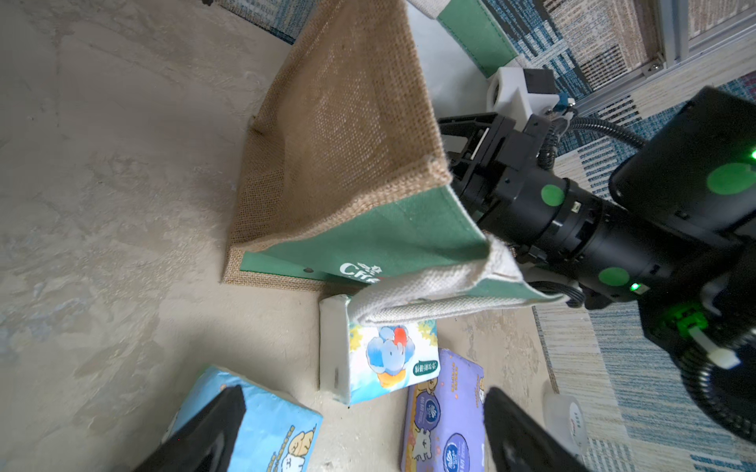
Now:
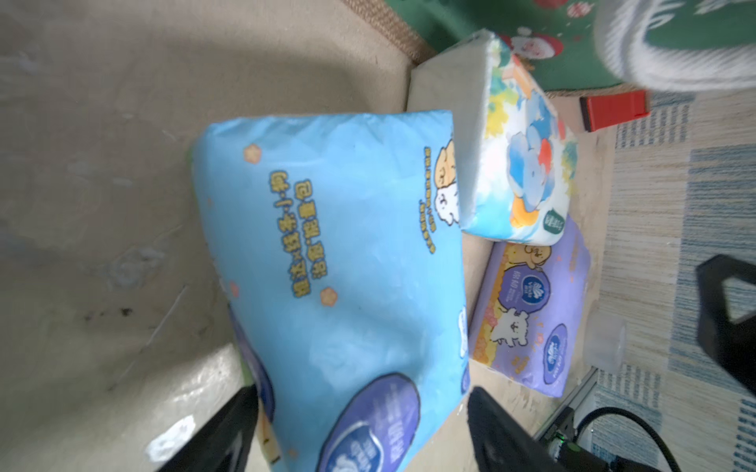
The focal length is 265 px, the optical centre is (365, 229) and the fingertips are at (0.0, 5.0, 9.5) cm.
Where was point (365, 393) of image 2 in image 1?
out of view
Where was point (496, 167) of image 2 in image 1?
[360, 365]
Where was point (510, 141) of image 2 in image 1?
[366, 346]
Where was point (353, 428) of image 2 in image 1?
out of view
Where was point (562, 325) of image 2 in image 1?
[456, 434]
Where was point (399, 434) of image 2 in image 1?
out of view
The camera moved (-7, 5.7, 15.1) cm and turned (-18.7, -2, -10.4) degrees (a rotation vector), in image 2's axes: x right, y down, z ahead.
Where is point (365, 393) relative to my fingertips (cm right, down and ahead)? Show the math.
Same point in image 1: out of view, so can't triangulate
Estimated depth: about 8.4 cm
Right of the camera: about 0.0 cm
Down from the camera: about 4.9 cm
From the fingertips = (right, down, depth) - fingertips = (0.0, 4.9, 8.4) - (0.0, 5.0, 9.5) = (0.0, -0.1, -1.1) cm
Would closing now pinch that exact spot? yes
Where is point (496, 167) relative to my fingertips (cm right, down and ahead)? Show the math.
Same point in image 1: (360, 365)
Lens distortion: small
Without the rotation = (360, 365) rotated by (18.7, 2, 10.4) degrees = (355, 267)
Shift in x = 355 - 496 = -141 px
Pixels from centre = 355 - 365 = -10 px
Depth = (focal length * move right - pixels from centre * move ahead) / shift = (265 * (-7) - (-10) * 15.1) / (-141) = (-1855 - (-151)) / (-141) = -1704 / (-141) = 12.1 cm
Right of the camera = (x - centre x) * depth / focal length = (496 - 365) * 12.1 / 265 = 6.0 cm
Down from the camera = (y - centre y) * depth / focal length = (167 - 229) * 12.1 / 265 = -2.8 cm
From the fingertips = (right, down, depth) - fingertips = (6.0, -2.8, 12.1) - (0.0, 5.0, 9.5) = (6.0, -7.8, 2.6) cm
Would closing now pinch that exact spot? no
